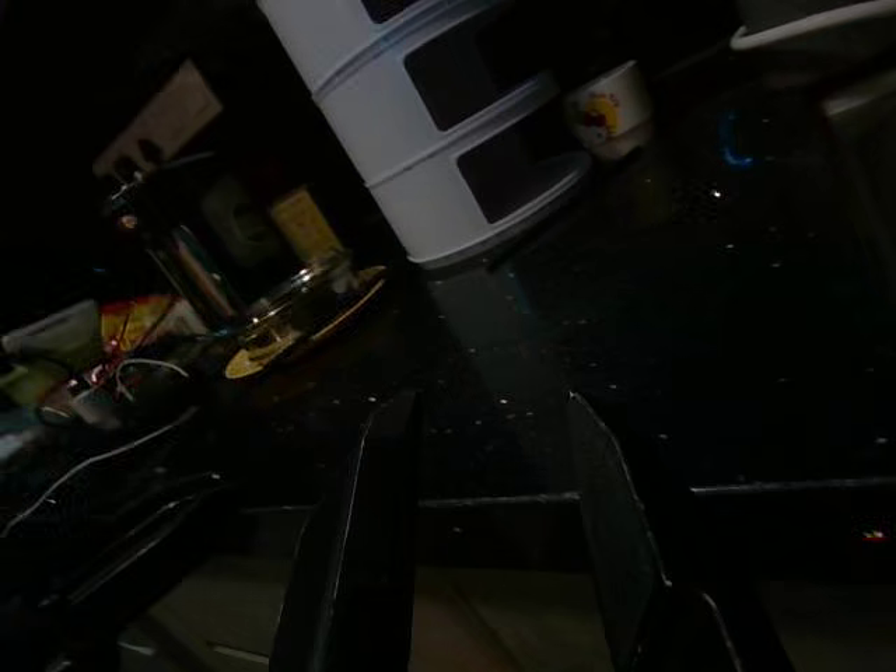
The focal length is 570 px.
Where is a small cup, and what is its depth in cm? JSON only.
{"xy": [608, 111], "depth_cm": 60.3}
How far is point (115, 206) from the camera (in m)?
0.725
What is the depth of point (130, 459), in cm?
59.0
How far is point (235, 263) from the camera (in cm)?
81.0
